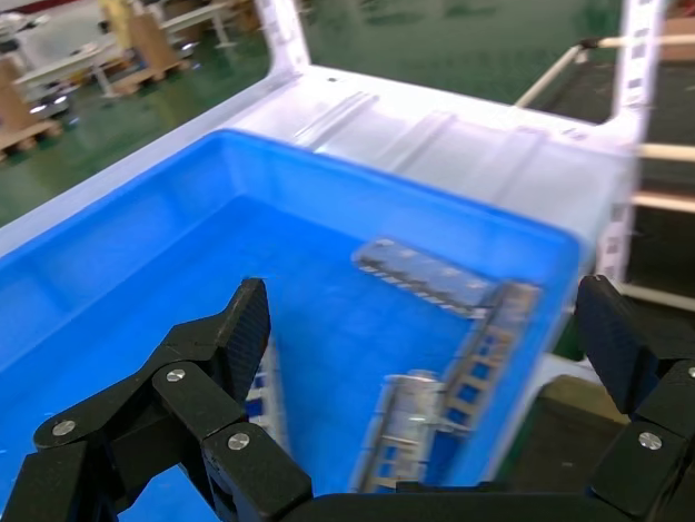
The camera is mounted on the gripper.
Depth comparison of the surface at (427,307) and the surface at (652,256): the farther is the surface at (652,256).
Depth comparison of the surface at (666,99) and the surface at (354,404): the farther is the surface at (666,99).
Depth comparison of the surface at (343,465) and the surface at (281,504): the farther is the surface at (343,465).
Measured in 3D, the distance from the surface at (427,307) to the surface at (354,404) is 9.4 cm.
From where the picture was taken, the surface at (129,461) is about 10.1 cm away.
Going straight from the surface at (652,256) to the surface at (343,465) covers 124.5 cm.
